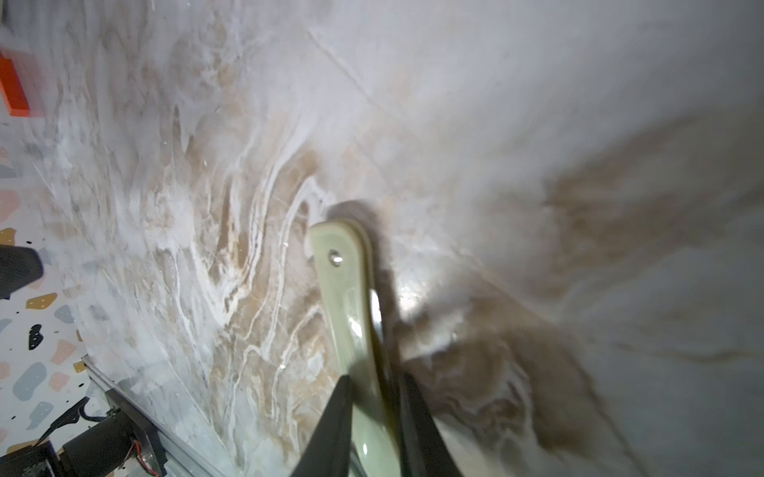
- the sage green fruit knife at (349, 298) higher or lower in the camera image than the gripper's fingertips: Higher.
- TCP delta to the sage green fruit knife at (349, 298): Left by 1.0 cm, up by 3.0 cm, forward by 0.9 cm.
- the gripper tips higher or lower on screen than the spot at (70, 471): Higher.
